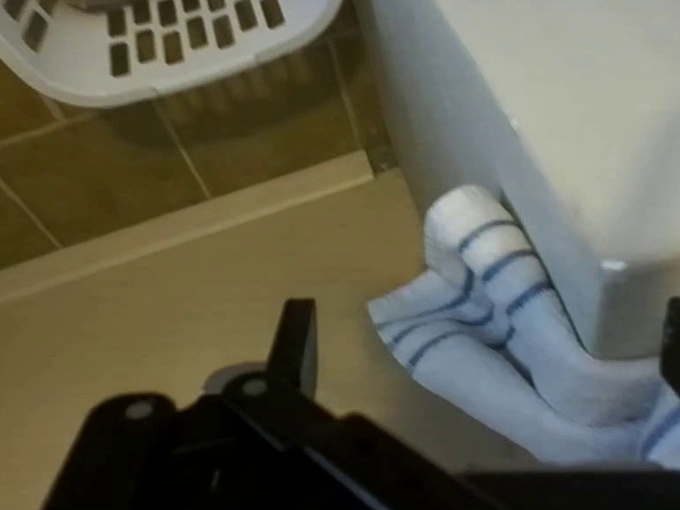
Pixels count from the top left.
Q: Say the depth of the towel at (562,374).
[1] 642 millimetres
[2] 344 millimetres
A: 2
Q: distance from camera to pixel (371,136)?
[1] 544 millimetres
[2] 1156 millimetres
A: 2
Q: The towel at (562,374) is how far from pixel (642,160)?
[1] 169 millimetres
[2] 120 millimetres
[3] 237 millimetres
[4] 85 millimetres
A: 2
Q: what is distance of pixel (642,160) to the camera
[1] 185 millimetres
[2] 470 millimetres
[3] 750 millimetres
[4] 295 millimetres
A: 4
Q: Say whether pixel (42,408) sits closer to the lens than pixel (63,56) does.
[1] Yes
[2] No
A: 2
Q: Depth estimate for pixel (361,27), please.
[1] 458 millimetres
[2] 970 millimetres
[3] 217 millimetres
[4] 2052 millimetres
A: 2
